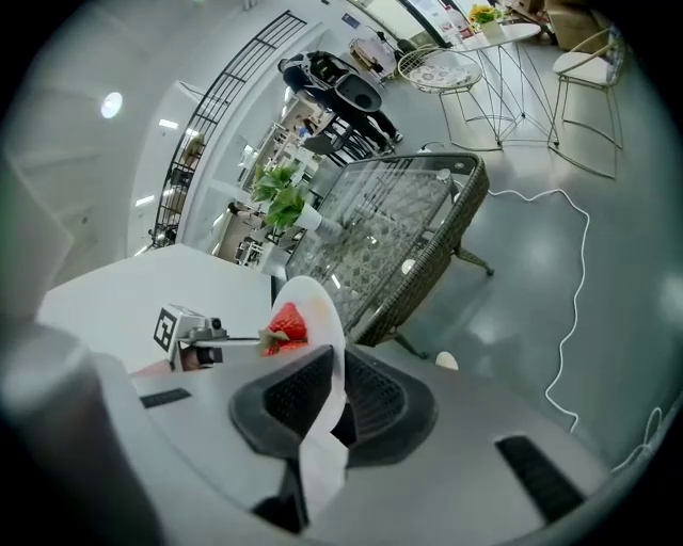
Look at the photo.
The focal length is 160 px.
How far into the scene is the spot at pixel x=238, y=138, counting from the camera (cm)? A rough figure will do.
Roughly 300cm from the viewpoint.
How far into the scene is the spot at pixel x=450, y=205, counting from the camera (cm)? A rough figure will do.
Roughly 25cm from the viewpoint.
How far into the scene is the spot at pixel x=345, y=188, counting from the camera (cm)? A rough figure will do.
Roughly 63cm from the viewpoint.
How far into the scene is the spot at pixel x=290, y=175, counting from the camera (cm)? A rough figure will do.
Roughly 55cm from the viewpoint.
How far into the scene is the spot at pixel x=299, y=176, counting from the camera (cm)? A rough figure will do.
Roughly 369cm from the viewpoint.
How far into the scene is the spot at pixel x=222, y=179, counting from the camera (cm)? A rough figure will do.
Roughly 335cm from the viewpoint.
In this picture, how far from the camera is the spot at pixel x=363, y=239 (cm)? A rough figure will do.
43cm.
